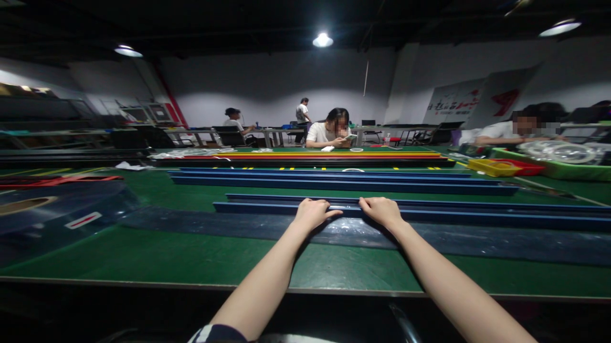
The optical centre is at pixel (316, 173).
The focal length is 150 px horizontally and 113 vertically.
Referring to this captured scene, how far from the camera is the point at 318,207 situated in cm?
35.2

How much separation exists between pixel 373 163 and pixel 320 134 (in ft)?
2.67

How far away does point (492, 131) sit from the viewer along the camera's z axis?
1.35 meters

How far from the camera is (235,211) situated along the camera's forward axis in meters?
0.43

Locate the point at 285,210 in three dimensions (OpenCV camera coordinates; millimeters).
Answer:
(-91, 144, 438)

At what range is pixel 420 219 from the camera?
0.38 m

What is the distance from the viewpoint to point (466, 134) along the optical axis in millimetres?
1679

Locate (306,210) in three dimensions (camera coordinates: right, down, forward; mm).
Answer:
(-23, 113, 345)

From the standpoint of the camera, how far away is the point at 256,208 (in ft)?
1.45

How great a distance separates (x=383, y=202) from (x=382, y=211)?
0.086ft

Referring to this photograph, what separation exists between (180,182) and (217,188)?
7.65 inches

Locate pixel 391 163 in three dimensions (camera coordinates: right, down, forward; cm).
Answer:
(42.0, -7.6, 85.5)

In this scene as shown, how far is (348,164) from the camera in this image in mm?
844

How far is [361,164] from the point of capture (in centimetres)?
84.5

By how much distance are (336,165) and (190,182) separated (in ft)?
2.21

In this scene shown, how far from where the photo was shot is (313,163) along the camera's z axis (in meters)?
0.85
